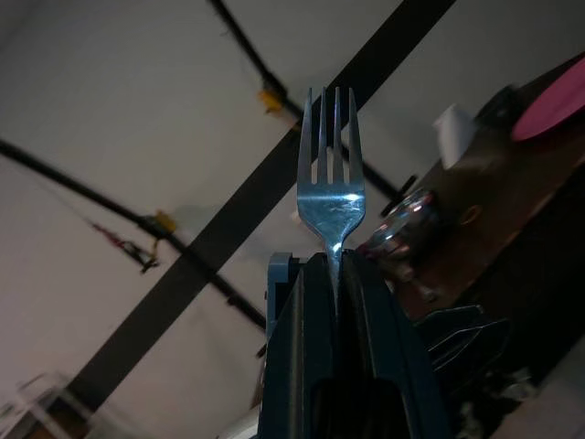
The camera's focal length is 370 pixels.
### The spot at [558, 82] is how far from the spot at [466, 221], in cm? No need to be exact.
29 centimetres

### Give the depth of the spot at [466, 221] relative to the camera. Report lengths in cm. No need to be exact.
54 centimetres

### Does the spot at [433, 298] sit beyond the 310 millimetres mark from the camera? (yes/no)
Yes

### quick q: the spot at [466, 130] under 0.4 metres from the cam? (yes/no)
No

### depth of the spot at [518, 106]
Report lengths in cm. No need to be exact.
66 centimetres

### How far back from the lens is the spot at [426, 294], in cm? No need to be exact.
47 centimetres

